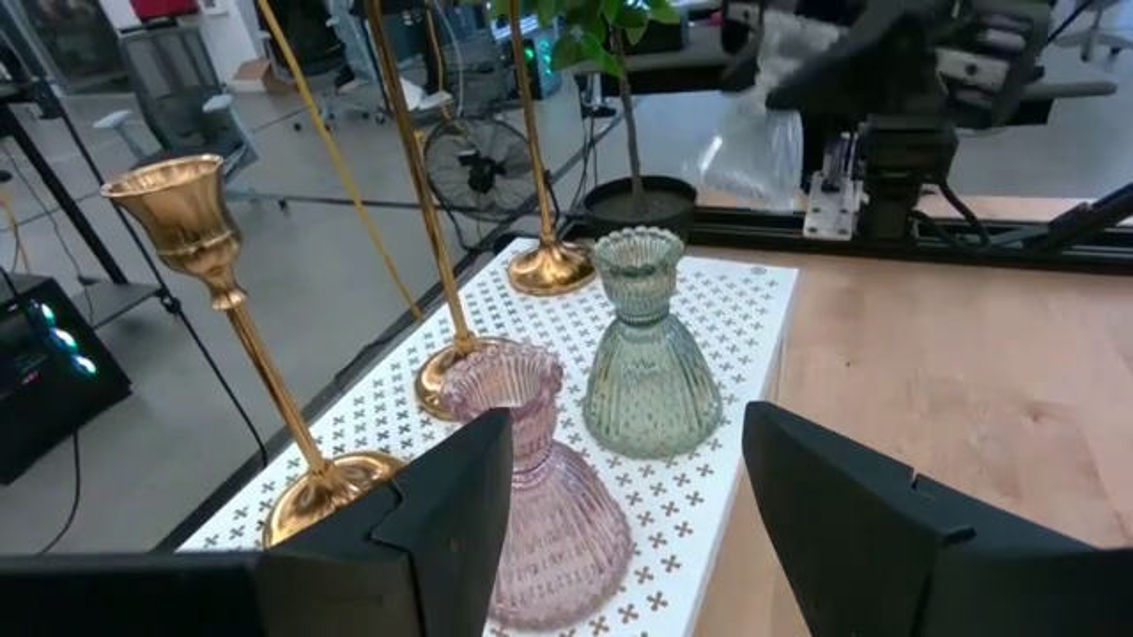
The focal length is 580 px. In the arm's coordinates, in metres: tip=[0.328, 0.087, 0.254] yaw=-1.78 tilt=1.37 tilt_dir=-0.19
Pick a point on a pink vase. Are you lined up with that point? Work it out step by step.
Pink vase: pixel (530, 478)
Spot straight below the gripper: below the picture
Error right in the picture ≈ -0.032 m
Error up in the picture ≈ 0.054 m
Picture right, in the arm's axes = (cos(yaw), sin(yaw)) = (cos(-1.78), sin(-1.78)) = (-0.208, -0.978)
Picture up, in the arm's axes = (-sin(yaw), cos(yaw)) = (0.978, -0.208)
Move = error right × picture right + error up × picture up = -0.032 × (-0.208, -0.978) + 0.054 × (0.978, -0.208) = (0.059, 0.020) m
New position = tip + move = (0.328, 0.087) + (0.059, 0.020) = (0.387, 0.107) m
Length of the move = √(0.059² + 0.020²) = 0.062 m
Lined up (within 0.02 m)? 0.062 ≥ 0.02, so no
